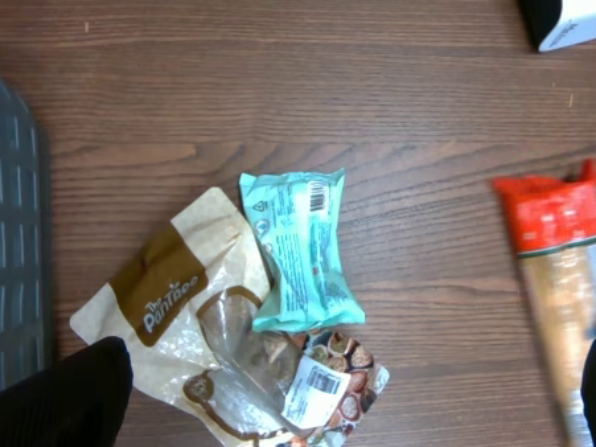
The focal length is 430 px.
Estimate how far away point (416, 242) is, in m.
0.37
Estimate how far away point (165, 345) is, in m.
0.31
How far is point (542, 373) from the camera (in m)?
0.38
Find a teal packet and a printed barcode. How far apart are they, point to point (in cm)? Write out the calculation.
Teal packet: pixel (291, 201), depth ≈ 33.7 cm
Printed barcode: pixel (324, 382), depth ≈ 31.0 cm
Difference in the image plane ≈ 13.4 cm
Depth difference = 33.7 - 31.0 = 2.7 cm
Distance = √(difference in the image plane² + depth difference²) = √(13.4² + 2.7²) = 13.7 cm
